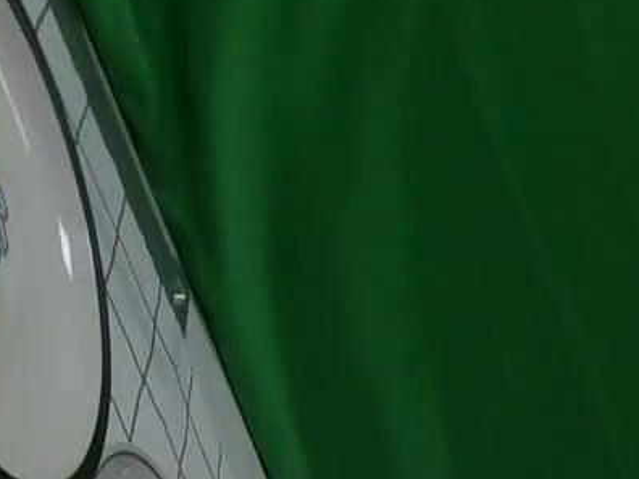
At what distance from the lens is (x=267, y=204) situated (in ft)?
2.361

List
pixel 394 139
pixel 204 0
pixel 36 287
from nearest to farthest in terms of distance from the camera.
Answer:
pixel 36 287 < pixel 204 0 < pixel 394 139

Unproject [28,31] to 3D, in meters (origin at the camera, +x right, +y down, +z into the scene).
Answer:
(-0.099, -0.071, 0.491)

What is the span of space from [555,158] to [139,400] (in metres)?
0.249

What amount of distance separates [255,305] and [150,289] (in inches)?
4.18

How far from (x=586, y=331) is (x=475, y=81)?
158 mm

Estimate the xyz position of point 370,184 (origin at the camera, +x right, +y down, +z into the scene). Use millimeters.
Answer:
(25, -27, 720)

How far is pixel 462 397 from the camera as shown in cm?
79.0

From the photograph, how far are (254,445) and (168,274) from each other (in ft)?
0.458

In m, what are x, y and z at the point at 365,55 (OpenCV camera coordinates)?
(0.022, -0.087, 0.685)

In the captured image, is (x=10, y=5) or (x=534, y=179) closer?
(x=10, y=5)

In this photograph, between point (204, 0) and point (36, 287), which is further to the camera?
point (204, 0)

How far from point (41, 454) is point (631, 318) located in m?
0.419

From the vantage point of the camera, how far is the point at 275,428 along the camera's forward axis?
2.589ft

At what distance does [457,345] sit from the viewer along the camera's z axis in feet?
2.535

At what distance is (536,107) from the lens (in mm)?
703

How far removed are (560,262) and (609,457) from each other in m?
0.130

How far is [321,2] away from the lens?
669 mm

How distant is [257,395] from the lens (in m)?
0.778

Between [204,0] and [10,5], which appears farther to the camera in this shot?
[204,0]

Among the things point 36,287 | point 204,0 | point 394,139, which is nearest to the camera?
point 36,287

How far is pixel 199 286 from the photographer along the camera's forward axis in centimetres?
73.8

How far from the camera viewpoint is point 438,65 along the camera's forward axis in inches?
27.17
